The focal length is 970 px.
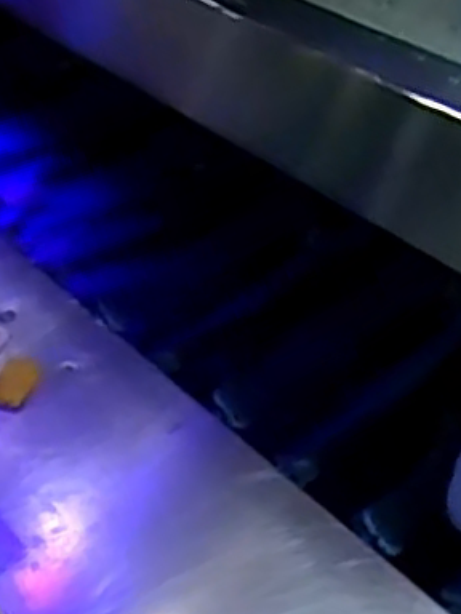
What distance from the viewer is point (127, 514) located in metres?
0.839

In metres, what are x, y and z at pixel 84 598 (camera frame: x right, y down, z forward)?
(-0.114, 0.227, 0.781)

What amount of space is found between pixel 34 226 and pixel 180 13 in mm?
586

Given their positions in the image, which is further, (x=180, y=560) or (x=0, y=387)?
(x=0, y=387)

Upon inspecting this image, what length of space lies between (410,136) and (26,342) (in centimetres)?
59.0

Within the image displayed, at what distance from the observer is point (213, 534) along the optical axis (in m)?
0.814

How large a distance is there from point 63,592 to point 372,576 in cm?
24.3

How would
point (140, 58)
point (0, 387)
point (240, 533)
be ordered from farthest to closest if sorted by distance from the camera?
1. point (0, 387)
2. point (240, 533)
3. point (140, 58)

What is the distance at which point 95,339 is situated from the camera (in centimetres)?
99.1

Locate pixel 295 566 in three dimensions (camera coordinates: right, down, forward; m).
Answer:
(0.051, 0.202, 0.773)

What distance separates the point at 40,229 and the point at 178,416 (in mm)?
395

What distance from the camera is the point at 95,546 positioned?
819 mm

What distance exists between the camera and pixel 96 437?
0.906 m

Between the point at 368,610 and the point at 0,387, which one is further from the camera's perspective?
the point at 0,387

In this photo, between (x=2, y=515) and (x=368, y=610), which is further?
(x=2, y=515)

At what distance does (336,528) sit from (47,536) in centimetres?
24.0

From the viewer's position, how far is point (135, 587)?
785 millimetres

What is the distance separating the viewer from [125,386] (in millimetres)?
952

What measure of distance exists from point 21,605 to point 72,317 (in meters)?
0.315

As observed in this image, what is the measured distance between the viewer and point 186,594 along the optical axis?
0.773 metres

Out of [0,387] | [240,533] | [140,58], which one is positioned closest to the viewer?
[140,58]

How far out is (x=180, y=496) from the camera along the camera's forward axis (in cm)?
84.8

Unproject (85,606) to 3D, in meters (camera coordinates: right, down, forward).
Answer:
(-0.111, 0.231, 0.775)
